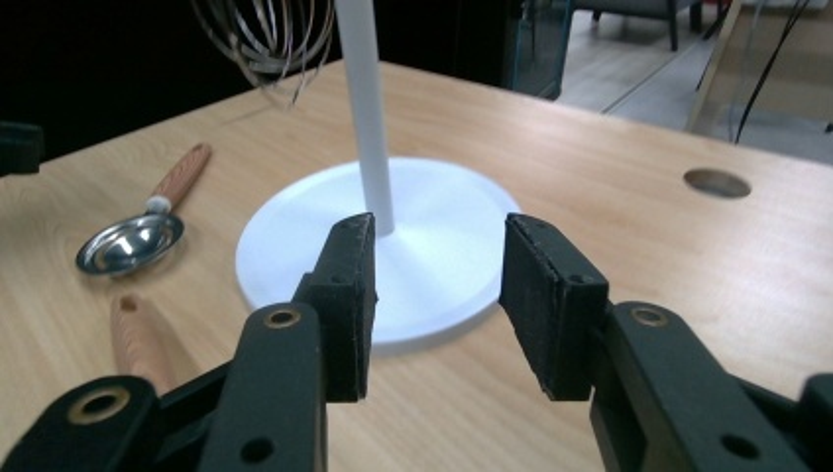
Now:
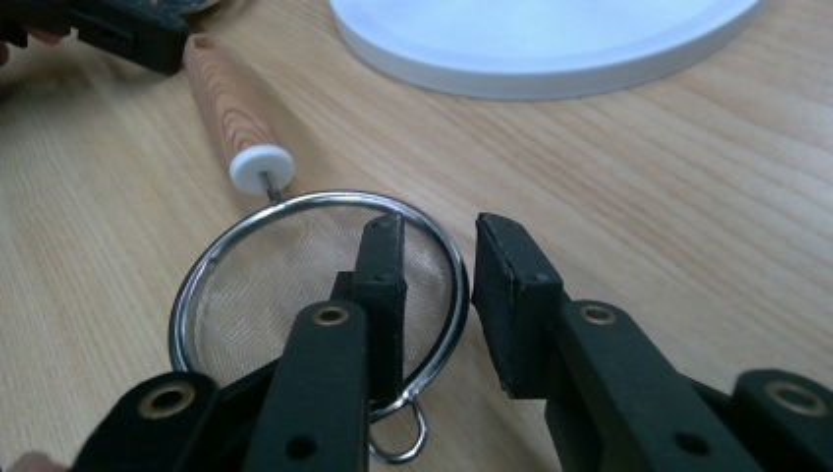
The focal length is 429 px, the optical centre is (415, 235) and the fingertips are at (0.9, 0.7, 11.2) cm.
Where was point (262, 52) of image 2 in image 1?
[179, 304]
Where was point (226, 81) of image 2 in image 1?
[142, 347]
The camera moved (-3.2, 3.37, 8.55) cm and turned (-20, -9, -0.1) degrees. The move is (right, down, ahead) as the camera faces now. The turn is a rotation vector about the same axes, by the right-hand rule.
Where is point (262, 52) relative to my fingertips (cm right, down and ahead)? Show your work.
Same point in image 1: (179, 304)
Lens distortion: small
Without the rotation = (179, 304) rotated by (20, 9, 0.1) degrees = (260, 152)
Shift in y = 152 - 52 = 100 px
Pixels from centre = 152 - 235 = -83 px
Depth = (focal length × move down - pixels from centre × move ahead) / shift = (429 × 3.37 - (-83) × 8.55) / 100 = (1445.73 - (-709.65)) / 100 = 2155.38 / 100 = 21.6 cm
Right of the camera = (x - centre x) × depth / focal length = (262 - 415) × 21.6 / 429 = -7.7 cm
Down from the camera = (y - centre y) × depth / focal length = (52 - 235) × 21.6 / 429 = -9.2 cm
Offset = (right, down, depth) - fingertips = (-7.7, -9.2, 21.6) - (0.9, 0.7, 11.2) = (-8.6, -9.9, 10.4) cm
Would closing now pinch that exact spot? no
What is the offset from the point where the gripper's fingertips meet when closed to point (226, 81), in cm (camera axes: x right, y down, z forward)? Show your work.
Same point in image 1: (142, 347)
Lens distortion: small
Without the rotation = (142, 347) rotated by (20, 9, 0.1) degrees = (235, 191)
Shift in y = 191 - 81 = 110 px
Pixels from centre = 191 - 235 = -44 px
Depth = (focal length × move down - pixels from centre × move ahead) / shift = (429 × 3.37 - (-44) × 8.55) / 110 = (1445.73 - (-376.2)) / 110 = 1821.93 / 110 = 16.6 cm
Right of the camera = (x - centre x) × depth / focal length = (226 - 415) × 16.6 / 429 = -7.3 cm
Down from the camera = (y - centre y) × depth / focal length = (81 - 235) × 16.6 / 429 = -6.0 cm
Offset = (right, down, depth) - fingertips = (-7.3, -6.0, 16.6) - (0.9, 0.7, 11.2) = (-8.2, -6.7, 5.4) cm
Would closing now pinch that exact spot? no
